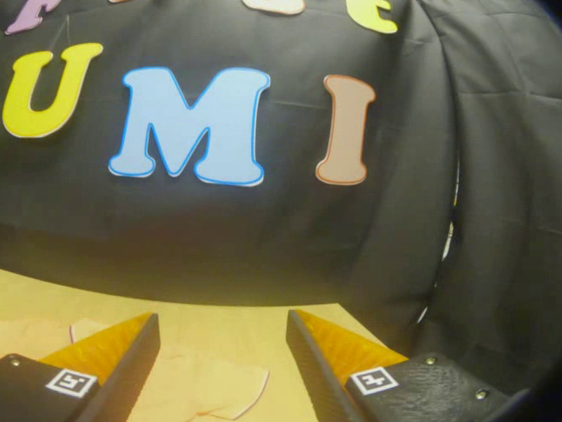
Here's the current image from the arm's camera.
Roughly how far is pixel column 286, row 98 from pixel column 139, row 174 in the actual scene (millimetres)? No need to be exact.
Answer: 394 millimetres
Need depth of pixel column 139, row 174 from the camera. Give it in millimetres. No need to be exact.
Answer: Close to 527 millimetres.
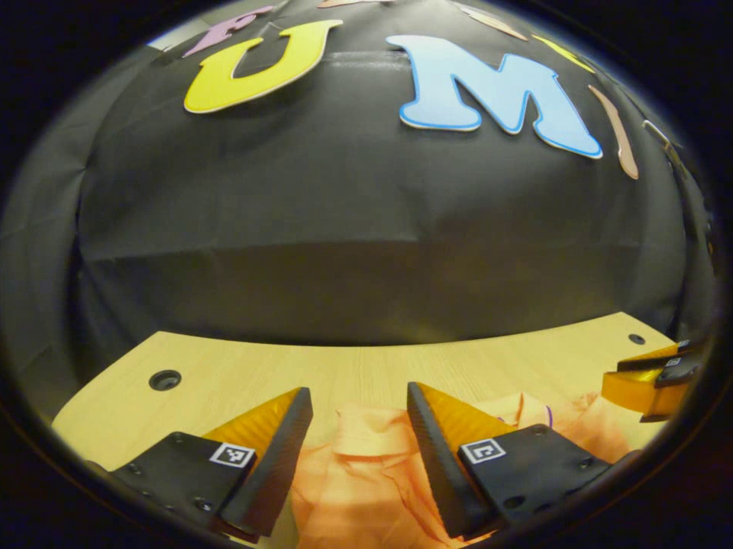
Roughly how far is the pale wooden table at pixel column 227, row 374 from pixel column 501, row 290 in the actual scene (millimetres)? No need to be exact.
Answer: 384 millimetres
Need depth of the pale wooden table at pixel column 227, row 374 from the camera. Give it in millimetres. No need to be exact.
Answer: Close to 243 millimetres.
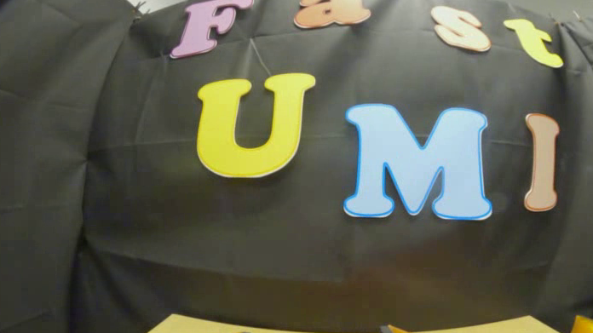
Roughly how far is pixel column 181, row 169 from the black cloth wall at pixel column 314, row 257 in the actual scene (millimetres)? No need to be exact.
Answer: 426 millimetres
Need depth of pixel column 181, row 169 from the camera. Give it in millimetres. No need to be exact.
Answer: Close to 679 millimetres.
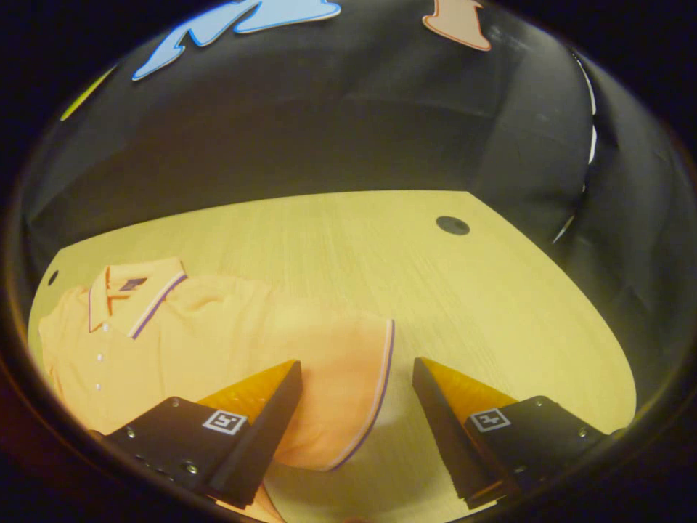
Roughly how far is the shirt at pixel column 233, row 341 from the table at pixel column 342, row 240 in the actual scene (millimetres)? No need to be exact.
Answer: 170 millimetres
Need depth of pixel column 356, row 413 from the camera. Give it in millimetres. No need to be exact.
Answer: Close to 119 millimetres.
